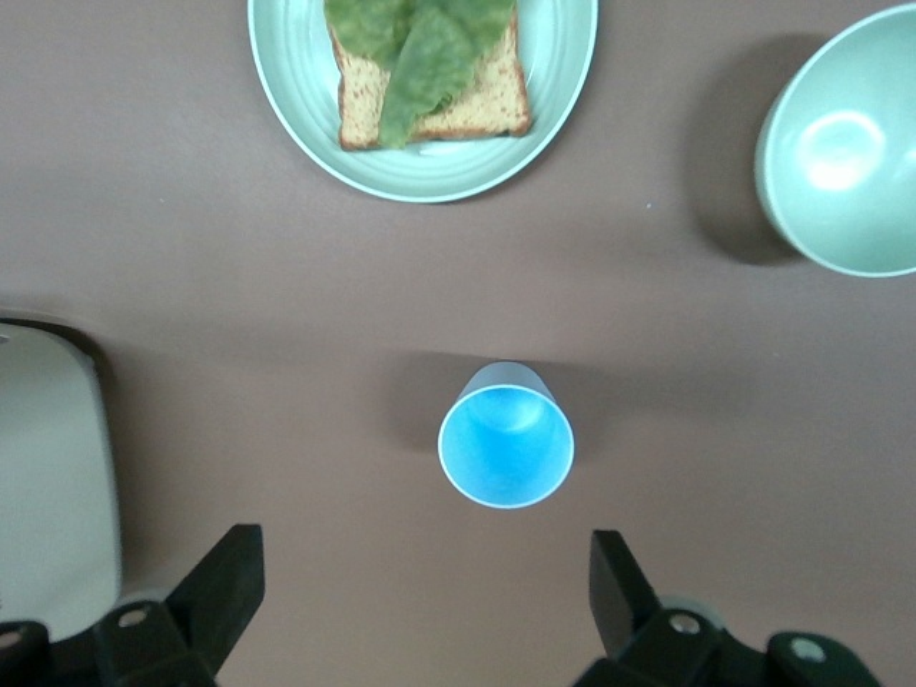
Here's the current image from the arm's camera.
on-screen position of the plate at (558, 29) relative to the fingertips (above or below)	above
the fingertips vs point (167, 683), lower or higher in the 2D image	higher
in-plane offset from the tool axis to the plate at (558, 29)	66 millimeters to the right and 235 millimeters up
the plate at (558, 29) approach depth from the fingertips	179 millimeters
